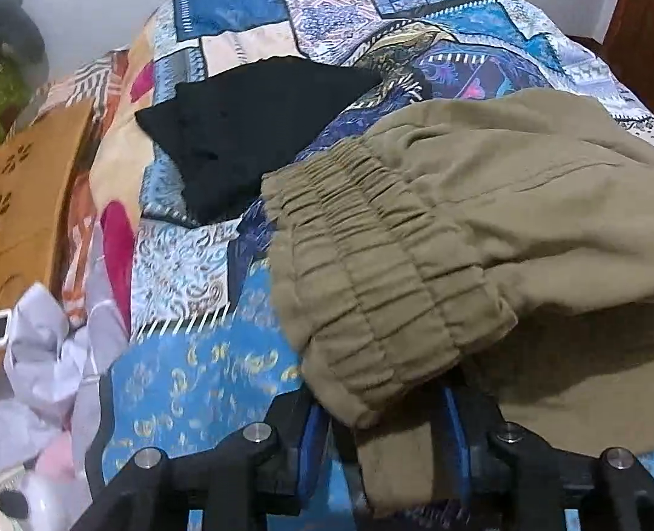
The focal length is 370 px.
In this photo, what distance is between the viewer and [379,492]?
97 mm

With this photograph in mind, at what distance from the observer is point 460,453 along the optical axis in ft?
0.233

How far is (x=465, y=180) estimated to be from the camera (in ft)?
0.395

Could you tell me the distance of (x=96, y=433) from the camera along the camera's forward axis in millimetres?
213

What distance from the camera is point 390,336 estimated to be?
9.6cm

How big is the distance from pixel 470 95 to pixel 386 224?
26.5 centimetres

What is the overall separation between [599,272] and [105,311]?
364 millimetres

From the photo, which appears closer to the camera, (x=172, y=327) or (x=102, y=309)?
(x=172, y=327)

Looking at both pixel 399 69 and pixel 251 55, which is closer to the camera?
pixel 399 69

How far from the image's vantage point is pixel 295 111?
1.356 ft

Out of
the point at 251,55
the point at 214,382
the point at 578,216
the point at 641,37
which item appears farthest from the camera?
the point at 641,37

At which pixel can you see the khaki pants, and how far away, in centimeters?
(504, 218), 10.4 centimeters

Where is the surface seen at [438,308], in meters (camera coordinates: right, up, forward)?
(0.029, -0.011, 0.095)

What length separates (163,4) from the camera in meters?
0.585

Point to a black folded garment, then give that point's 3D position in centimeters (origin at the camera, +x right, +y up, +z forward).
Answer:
(256,134), at (-8.2, 14.6, 39.6)

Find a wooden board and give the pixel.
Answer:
(2, 237)

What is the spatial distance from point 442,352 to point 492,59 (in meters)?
0.363

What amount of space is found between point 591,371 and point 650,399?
0.100 feet

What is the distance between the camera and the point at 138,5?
41.28 inches

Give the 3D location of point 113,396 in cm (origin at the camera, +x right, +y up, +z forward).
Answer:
(-15.9, -9.3, 22.7)
